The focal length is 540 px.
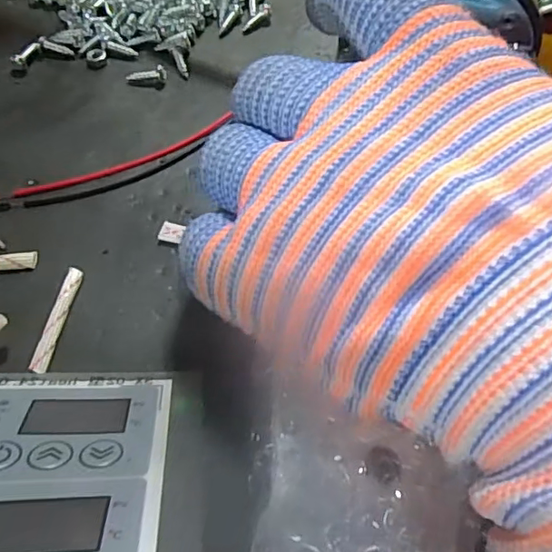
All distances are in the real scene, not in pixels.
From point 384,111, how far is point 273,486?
0.082 metres

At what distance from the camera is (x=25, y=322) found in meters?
0.154

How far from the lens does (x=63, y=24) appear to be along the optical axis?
0.210m

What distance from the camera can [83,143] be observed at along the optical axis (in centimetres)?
18.6

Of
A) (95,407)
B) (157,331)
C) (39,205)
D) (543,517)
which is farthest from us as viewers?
(39,205)

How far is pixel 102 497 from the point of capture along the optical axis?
0.104 metres

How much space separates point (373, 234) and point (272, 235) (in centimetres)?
2.2

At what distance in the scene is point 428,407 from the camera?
101 millimetres

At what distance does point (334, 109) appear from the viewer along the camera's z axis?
0.391 feet

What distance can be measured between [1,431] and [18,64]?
0.141 metres

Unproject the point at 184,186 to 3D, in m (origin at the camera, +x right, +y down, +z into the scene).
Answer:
(-0.030, -0.029, 0.176)

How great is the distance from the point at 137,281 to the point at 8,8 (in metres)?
0.141

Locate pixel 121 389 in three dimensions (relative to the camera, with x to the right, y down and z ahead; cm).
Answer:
(-3.9, 2.9, 13.8)

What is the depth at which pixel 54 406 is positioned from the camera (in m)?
0.130

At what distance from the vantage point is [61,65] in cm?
20.4

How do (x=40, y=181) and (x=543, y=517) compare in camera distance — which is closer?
(x=543, y=517)

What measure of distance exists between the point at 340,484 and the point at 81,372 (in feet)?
0.244

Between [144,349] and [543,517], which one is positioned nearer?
[543,517]

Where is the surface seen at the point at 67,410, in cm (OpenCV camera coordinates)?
(-4.9, 3.2, 12.9)

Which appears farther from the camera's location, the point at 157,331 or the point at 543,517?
the point at 157,331

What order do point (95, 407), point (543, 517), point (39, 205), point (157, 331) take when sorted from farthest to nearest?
point (39, 205), point (157, 331), point (95, 407), point (543, 517)

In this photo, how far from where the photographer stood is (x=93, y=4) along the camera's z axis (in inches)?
8.54
